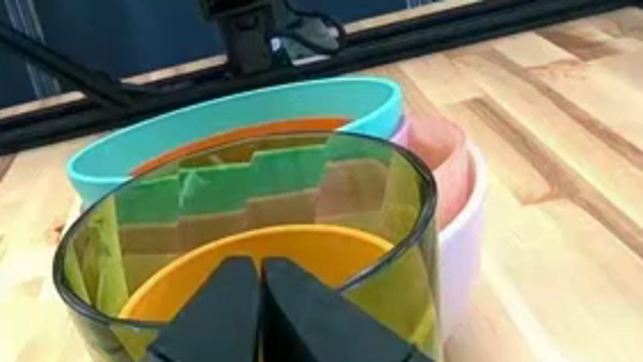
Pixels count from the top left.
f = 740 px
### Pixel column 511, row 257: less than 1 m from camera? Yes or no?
Yes.

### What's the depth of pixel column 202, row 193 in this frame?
0.183 m.

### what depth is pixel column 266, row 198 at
0.186 m.

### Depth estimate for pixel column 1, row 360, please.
0.405 m.

